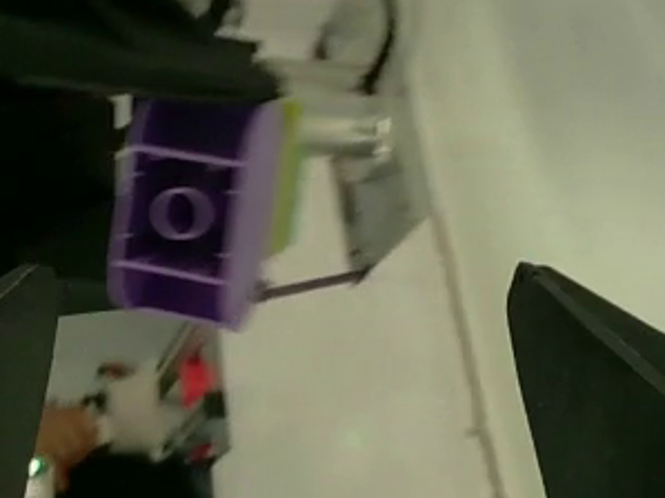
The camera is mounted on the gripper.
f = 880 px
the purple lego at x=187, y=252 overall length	55 mm
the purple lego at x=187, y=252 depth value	227 mm
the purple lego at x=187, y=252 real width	39 mm
